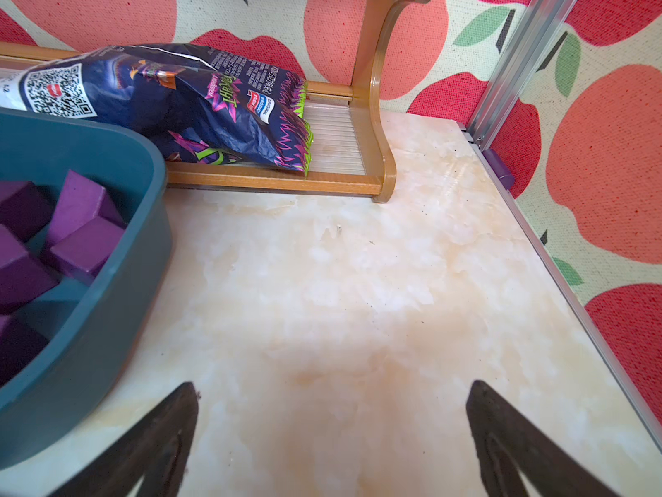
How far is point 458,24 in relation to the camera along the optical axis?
352mm

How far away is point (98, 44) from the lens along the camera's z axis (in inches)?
12.51

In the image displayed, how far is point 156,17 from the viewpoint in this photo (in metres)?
0.305

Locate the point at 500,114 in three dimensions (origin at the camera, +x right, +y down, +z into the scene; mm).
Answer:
(254, -188, 412)

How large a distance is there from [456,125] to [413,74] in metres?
0.093

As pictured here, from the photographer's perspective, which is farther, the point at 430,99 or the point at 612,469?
the point at 430,99

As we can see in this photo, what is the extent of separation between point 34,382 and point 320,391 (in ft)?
0.390

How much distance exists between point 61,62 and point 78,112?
0.110ft

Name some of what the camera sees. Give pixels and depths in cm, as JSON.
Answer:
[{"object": "storage bin", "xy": [101, 344], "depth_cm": 12.1}]

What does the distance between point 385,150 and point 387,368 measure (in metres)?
0.167

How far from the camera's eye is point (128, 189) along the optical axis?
0.622ft

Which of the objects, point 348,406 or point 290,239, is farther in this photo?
point 290,239

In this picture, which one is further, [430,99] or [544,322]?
[430,99]

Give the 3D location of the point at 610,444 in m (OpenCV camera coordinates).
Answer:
(0.166, 0.108, 0.169)

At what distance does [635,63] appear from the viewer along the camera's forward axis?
262mm

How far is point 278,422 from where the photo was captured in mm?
148

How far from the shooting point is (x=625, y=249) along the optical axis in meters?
0.268

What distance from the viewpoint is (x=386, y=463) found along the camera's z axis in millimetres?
146
